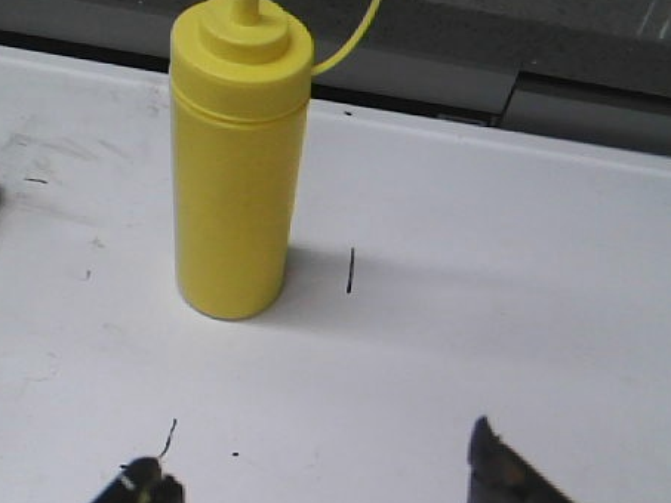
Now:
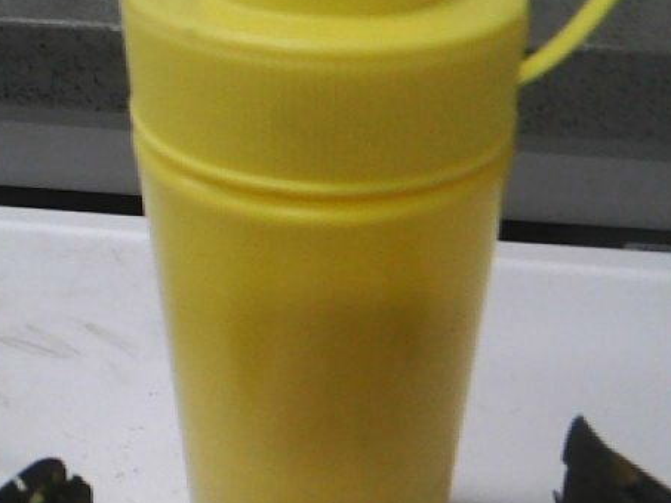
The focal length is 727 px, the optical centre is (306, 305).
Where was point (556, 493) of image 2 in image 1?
[353, 248]
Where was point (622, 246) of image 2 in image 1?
[436, 116]
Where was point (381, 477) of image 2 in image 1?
[255, 221]
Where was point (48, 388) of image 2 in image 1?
[83, 177]
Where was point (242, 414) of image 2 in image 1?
[203, 193]
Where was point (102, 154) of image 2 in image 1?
[104, 22]
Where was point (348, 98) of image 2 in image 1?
[244, 93]
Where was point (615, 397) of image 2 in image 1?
[399, 207]
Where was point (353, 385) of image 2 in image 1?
[244, 184]
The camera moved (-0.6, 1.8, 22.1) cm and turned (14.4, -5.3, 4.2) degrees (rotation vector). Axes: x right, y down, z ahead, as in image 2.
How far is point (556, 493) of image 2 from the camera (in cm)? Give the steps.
In image 1: (353, 248)
Lens distortion: small
Corrected for the turn = (353, 248) rotated by (-14.4, 5.3, -4.2) degrees = (425, 427)
Parallax in x = 425 - 556 = -131 px
Pixels from centre = 425 - 306 = 119 px
Depth = (focal length * move right - pixels from centre * move ahead) / parallax = (727 * (-0.6) - 119 * 22.1) / (-131) = (-436.2 - 2629.9) / (-131) = -3066.1 / (-131) = 23.4 cm
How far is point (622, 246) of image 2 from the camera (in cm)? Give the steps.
In image 1: (436, 116)
Lens distortion: small
Corrected for the turn = (436, 116) rotated by (-14.4, 5.3, -4.2) degrees = (494, 290)
Parallax in x = 494 - 622 = -128 px
Pixels from centre = 494 - 306 = 188 px
Depth = (focal length * move right - pixels from centre * move ahead) / parallax = (727 * (-0.6) - 188 * 22.1) / (-128) = (-436.2 - 4154.8) / (-128) = -4591 / (-128) = 35.9 cm
